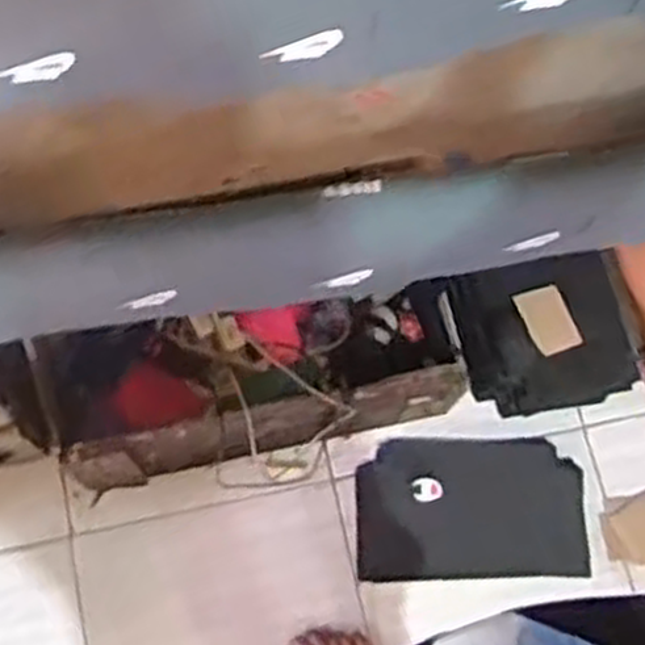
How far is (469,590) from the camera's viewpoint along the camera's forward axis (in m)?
1.459

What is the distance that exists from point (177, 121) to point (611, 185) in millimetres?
563

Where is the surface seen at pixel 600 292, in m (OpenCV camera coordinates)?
(0.360, -0.040, 1.347)

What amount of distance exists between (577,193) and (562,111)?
0.380m

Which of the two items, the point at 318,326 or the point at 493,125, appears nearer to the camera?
the point at 493,125

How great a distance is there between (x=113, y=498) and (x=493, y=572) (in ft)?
1.748

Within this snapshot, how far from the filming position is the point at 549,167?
89.6 cm

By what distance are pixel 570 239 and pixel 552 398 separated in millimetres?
530

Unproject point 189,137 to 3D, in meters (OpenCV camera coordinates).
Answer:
(-0.163, -0.228, 1.250)

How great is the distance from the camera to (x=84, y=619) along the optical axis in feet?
4.592

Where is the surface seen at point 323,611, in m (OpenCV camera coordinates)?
(0.001, 0.393, 1.424)

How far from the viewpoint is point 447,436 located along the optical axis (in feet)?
4.804

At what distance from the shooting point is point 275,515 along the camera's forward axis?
1.451m

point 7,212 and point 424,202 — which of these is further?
point 7,212

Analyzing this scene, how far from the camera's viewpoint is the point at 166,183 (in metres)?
1.270

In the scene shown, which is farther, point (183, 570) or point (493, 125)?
point (183, 570)

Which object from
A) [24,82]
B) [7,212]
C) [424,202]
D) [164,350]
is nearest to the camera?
[24,82]

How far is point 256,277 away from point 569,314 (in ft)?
1.354

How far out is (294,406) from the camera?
1395mm

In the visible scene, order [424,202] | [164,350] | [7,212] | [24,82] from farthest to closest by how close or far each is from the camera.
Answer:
[164,350] → [7,212] → [424,202] → [24,82]

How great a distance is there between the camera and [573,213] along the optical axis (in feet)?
2.967

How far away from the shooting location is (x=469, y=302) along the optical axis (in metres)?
1.436

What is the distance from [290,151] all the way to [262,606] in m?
0.624
